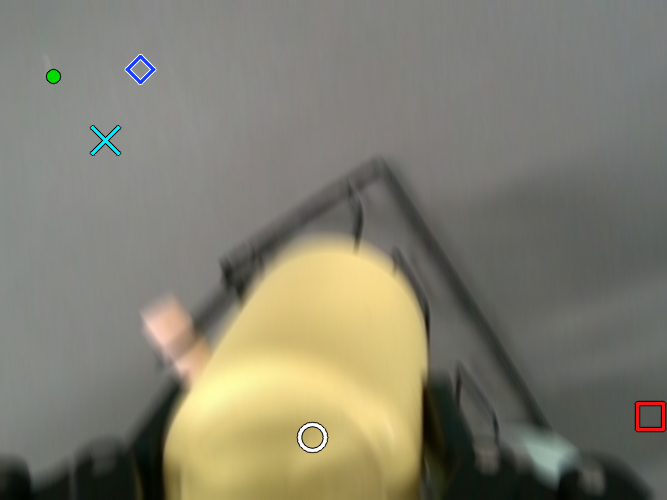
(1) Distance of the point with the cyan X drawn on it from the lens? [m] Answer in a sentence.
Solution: Relative to the camera, the point with the cyan X drawn on it sits at a depth of 0.360 m.
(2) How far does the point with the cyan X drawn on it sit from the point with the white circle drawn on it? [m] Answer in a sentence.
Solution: The point with the white circle drawn on it and the point with the cyan X drawn on it are 0.309 m apart.
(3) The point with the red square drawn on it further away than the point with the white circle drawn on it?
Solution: yep
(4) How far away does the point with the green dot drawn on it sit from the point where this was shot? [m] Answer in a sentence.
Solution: The point with the green dot drawn on it is at a depth of 0.353 m.
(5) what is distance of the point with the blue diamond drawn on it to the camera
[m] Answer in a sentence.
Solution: Relative to the camera, the point with the blue diamond drawn on it sits at a depth of 0.341 m.
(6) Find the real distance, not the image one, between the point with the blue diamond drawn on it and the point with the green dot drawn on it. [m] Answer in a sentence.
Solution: A string stretched from the point with the blue diamond drawn on it to the point with the green dot drawn on it would measure 0.063 m.
